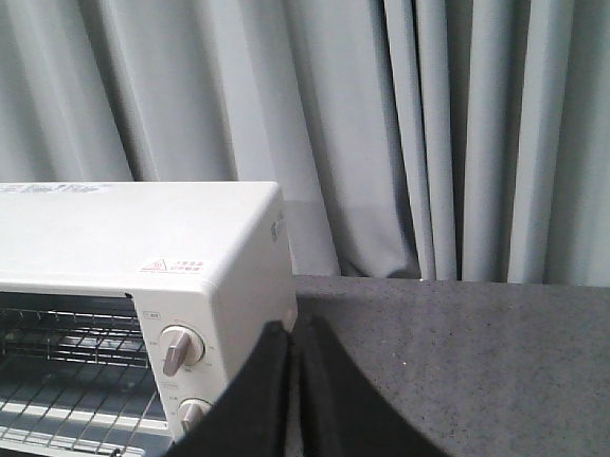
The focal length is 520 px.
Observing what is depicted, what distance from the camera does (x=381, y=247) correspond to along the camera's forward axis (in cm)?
75.0

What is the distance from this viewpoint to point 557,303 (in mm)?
637

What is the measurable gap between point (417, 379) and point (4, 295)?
1.543 ft

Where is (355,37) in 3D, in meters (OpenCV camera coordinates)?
(0.061, -0.230, 0.623)

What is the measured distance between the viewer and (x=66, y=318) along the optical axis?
642 mm

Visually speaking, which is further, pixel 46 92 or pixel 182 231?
pixel 46 92

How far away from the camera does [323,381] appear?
0.279 feet

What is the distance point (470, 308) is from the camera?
2.117 feet

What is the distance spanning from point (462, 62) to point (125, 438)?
0.536m

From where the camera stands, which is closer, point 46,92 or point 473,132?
point 473,132

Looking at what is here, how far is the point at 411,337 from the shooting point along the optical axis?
1.992 ft

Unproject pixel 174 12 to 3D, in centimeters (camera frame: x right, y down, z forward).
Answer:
(-16.5, -27.3, 64.9)

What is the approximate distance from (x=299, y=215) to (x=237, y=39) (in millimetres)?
239

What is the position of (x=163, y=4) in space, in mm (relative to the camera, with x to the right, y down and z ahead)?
(-176, -278, 641)

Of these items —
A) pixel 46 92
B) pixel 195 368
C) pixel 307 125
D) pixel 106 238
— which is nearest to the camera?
pixel 195 368

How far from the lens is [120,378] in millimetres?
555

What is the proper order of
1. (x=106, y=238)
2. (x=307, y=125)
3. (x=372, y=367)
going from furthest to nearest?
(x=307, y=125), (x=372, y=367), (x=106, y=238)

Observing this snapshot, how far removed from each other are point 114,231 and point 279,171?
26.4cm

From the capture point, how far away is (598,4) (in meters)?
0.559

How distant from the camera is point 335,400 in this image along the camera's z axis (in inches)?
3.13

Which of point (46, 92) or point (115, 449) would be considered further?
point (46, 92)

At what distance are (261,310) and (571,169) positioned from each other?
432 millimetres

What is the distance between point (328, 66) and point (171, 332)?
1.338 feet
